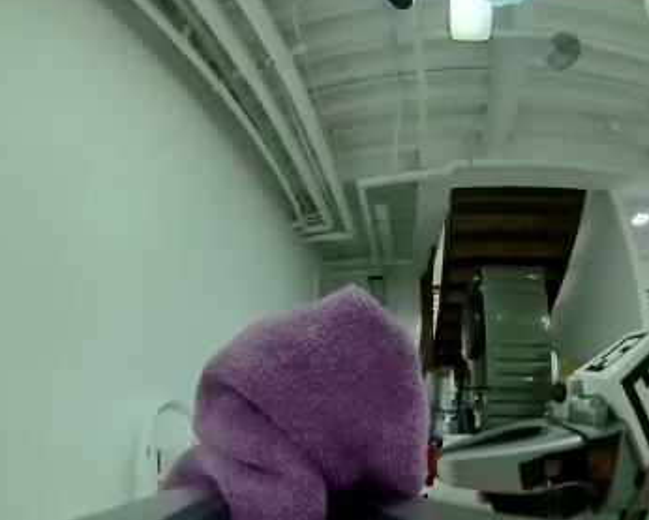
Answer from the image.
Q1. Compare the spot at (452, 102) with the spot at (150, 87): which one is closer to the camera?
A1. spot at (150, 87)

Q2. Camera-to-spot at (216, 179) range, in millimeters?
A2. 1506

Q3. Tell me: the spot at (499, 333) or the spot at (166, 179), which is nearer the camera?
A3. spot at (166, 179)

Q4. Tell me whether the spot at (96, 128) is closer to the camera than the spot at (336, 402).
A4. No.

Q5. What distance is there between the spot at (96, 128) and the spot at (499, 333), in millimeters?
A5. 2305

